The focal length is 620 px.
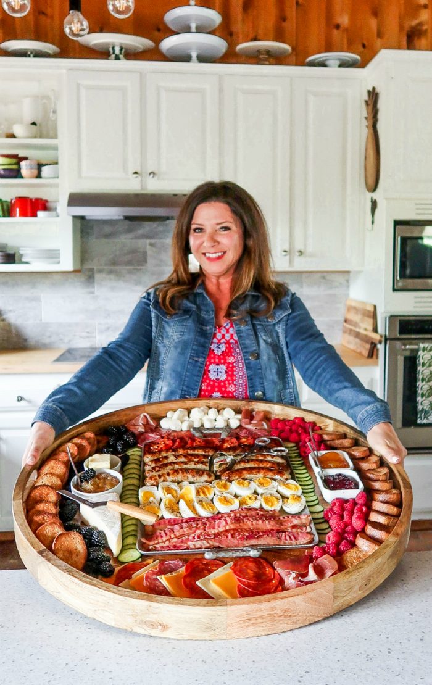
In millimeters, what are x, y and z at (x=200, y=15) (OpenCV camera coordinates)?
(-84, -1754, 3309)

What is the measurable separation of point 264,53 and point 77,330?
2005mm

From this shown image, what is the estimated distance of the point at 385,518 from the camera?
4.07ft

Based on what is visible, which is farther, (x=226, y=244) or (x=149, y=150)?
(x=149, y=150)

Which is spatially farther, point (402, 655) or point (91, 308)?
point (91, 308)

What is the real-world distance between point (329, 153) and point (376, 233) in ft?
1.79

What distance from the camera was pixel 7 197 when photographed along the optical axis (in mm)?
3674

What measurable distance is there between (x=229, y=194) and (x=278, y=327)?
0.49m

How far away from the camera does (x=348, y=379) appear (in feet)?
5.87

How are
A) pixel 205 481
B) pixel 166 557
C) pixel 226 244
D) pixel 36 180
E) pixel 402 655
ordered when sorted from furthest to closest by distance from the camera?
pixel 36 180 > pixel 226 244 > pixel 205 481 > pixel 166 557 > pixel 402 655

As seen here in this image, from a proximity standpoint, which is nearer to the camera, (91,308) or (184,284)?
(184,284)

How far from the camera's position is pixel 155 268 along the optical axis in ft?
12.8

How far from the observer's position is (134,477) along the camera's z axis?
1.51 metres

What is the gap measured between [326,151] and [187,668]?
10.3ft

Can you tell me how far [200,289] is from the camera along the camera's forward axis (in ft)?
7.25

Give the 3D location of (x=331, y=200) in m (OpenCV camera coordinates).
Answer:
(0.67, -0.82, 3.58)

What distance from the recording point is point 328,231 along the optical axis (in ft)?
11.8

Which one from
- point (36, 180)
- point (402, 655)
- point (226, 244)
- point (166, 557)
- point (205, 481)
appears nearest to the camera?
point (402, 655)

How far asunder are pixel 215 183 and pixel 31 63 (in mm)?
1798

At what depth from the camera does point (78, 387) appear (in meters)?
1.76

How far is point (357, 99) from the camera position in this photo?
11.5 ft

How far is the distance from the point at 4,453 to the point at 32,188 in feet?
5.09

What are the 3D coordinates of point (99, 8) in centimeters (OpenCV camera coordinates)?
(-70, -199, 369)
